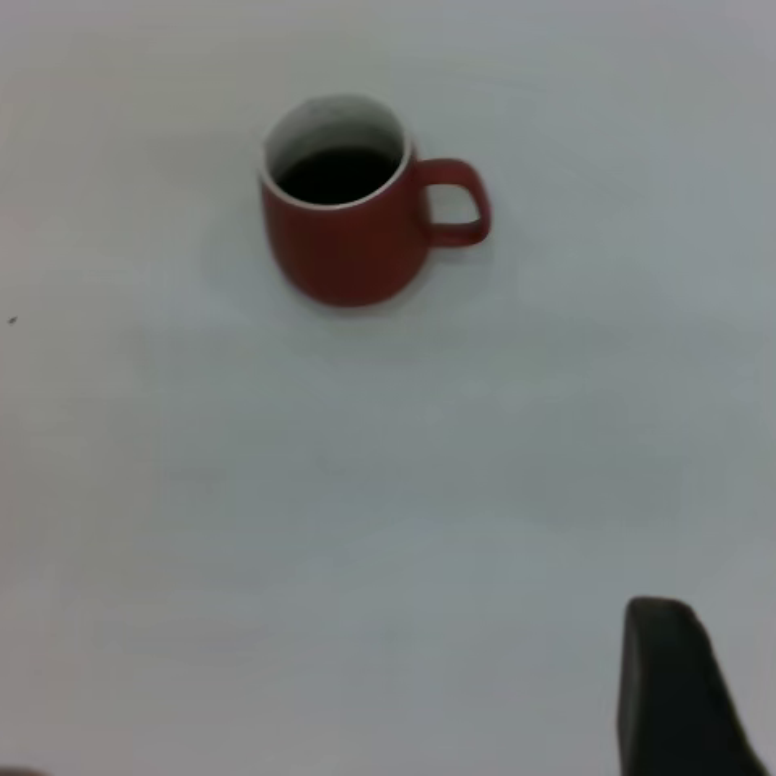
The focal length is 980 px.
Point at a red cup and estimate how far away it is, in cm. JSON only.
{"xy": [348, 254], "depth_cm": 52.1}
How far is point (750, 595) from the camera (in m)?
0.482
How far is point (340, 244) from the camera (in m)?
0.513
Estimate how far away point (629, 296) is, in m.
0.565
